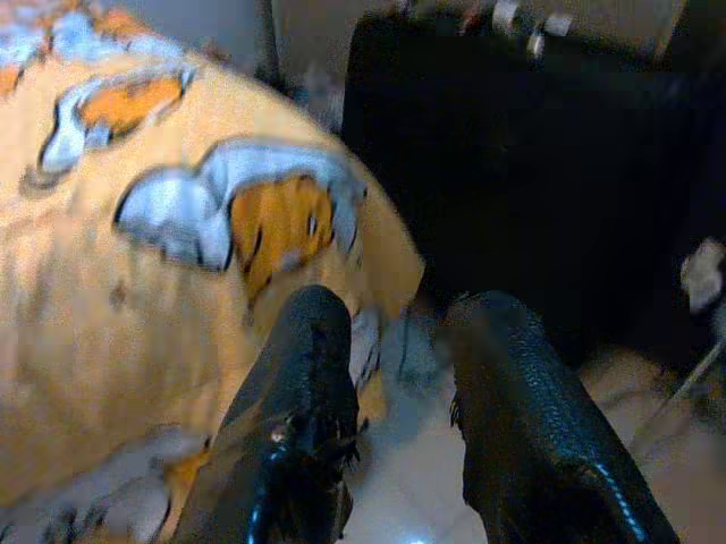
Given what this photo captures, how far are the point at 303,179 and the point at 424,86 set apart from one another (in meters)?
0.49

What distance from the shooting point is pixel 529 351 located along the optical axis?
7.1 cm

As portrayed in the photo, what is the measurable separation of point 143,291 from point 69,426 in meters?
0.14

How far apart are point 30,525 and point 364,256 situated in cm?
46.1

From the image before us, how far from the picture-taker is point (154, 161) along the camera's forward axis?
1.505 feet

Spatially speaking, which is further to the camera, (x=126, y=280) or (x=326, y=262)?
(x=326, y=262)

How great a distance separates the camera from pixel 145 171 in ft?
1.47

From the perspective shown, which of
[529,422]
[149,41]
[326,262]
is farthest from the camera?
[149,41]

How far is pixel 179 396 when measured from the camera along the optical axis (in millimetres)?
492

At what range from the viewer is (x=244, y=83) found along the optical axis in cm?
60.0

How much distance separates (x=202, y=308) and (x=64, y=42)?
1.929 feet

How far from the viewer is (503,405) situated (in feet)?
0.22

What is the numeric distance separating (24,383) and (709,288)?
3.462 ft

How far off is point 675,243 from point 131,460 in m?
0.98

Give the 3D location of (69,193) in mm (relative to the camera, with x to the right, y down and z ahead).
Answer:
(-269, -70, 425)

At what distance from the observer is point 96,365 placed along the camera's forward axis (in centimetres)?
41.8

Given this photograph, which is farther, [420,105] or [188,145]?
[420,105]

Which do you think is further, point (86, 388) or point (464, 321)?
point (86, 388)

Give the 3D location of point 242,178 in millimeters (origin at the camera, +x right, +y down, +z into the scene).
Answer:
(-123, -94, 479)

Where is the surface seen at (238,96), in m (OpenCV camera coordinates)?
(-0.149, -0.210, 0.562)

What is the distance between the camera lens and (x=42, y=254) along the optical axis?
0.39 meters

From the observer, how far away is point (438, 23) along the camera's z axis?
91.3 centimetres

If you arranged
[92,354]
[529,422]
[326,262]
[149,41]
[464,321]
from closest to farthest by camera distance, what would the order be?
[529,422] → [464,321] → [92,354] → [326,262] → [149,41]
